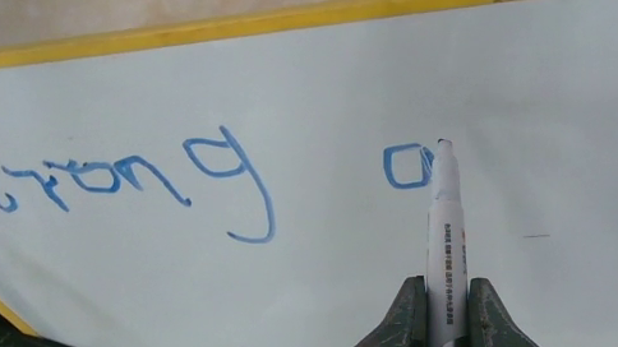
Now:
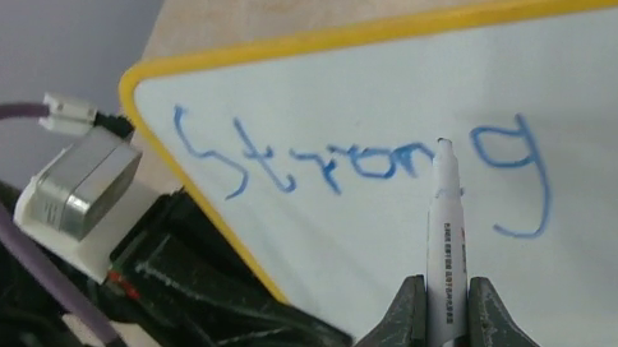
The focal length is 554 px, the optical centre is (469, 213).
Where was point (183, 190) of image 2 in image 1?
out of view
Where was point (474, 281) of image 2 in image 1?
on the gripper
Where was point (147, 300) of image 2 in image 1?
out of view
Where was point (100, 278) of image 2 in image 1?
out of view
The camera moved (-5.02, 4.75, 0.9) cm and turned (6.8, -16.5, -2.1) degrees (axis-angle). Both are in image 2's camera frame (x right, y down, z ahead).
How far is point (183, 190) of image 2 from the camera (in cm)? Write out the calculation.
Match in image 1: out of view, so can't triangulate
Estimated depth: about 31.5 cm
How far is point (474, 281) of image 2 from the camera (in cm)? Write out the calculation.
Match in image 1: it moves with the camera, so can't triangulate
Estimated depth: about 12.9 cm
